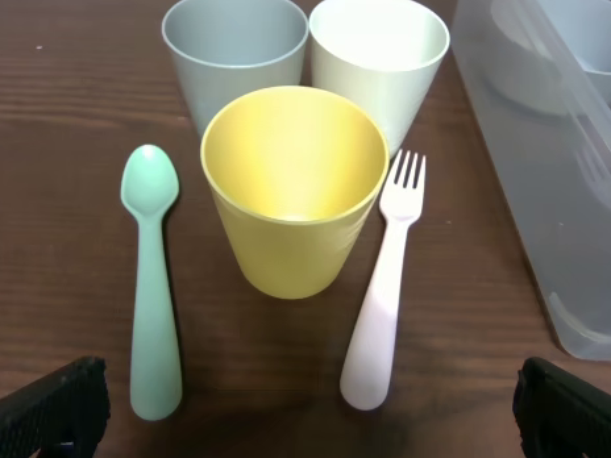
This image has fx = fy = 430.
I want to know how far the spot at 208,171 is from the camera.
roughly 16.2 cm

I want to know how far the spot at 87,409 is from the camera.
roughly 8.7 cm

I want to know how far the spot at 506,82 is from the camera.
roughly 25.5 cm

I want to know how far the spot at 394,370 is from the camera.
roughly 20.5 cm

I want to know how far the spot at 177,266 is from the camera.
roughly 23.1 cm

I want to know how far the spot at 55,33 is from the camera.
roughly 35.1 cm

